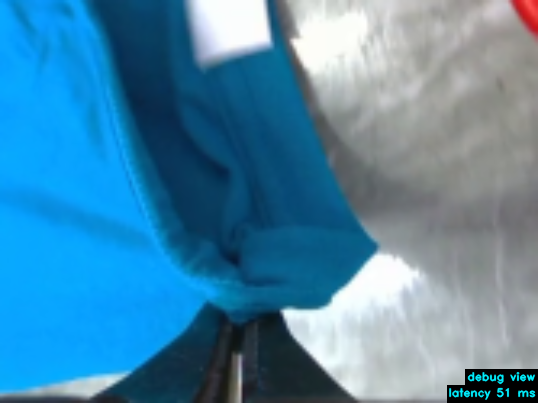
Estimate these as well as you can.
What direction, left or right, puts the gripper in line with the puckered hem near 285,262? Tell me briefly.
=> Right, I think.
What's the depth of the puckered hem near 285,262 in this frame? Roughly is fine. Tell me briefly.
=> Roughly 6 inches.
